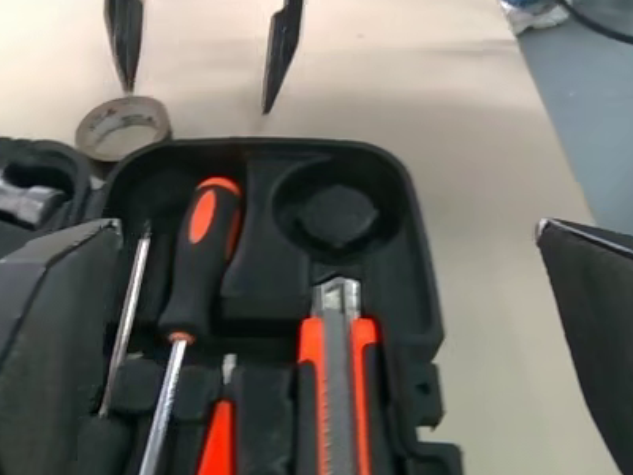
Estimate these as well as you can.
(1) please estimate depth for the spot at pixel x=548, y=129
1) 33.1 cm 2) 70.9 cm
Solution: 1
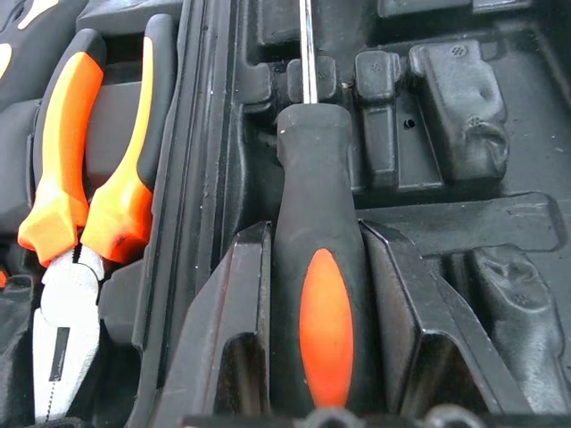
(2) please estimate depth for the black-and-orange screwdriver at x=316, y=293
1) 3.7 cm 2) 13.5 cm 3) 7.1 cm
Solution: 3
